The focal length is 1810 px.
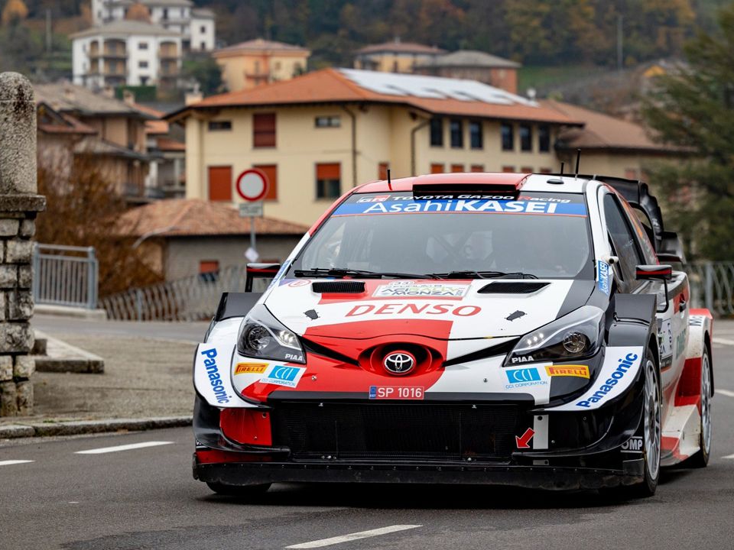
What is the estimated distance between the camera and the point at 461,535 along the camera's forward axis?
285 inches

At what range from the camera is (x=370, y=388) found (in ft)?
25.9

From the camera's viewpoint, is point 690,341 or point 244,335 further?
point 690,341

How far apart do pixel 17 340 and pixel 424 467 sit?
19.6 feet

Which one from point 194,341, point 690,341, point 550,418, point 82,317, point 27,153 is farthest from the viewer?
point 82,317

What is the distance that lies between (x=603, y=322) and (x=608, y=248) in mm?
914

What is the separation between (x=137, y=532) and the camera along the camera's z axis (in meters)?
7.32

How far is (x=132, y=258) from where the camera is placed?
2182 inches

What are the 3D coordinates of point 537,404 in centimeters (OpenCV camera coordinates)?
(74, 56, 784)

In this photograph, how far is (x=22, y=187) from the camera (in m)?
13.3

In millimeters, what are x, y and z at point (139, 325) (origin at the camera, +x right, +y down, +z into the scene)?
(-3980, 890, 31868)

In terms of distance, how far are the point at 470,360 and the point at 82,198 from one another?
159ft

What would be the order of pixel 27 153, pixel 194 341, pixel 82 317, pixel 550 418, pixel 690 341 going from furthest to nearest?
pixel 82 317
pixel 194 341
pixel 27 153
pixel 690 341
pixel 550 418

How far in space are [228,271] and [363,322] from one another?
1197 inches

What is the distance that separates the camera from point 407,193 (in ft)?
31.5

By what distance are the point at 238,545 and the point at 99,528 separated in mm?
779

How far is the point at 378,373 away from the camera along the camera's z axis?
7.93 m

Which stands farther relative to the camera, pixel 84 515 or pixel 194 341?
pixel 194 341

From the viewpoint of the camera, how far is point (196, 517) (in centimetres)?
783

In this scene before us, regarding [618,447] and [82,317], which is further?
[82,317]

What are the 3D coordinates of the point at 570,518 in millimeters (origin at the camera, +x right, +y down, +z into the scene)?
(879, 1050, 7810)

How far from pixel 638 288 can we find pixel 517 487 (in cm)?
123

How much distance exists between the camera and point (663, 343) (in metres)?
9.25
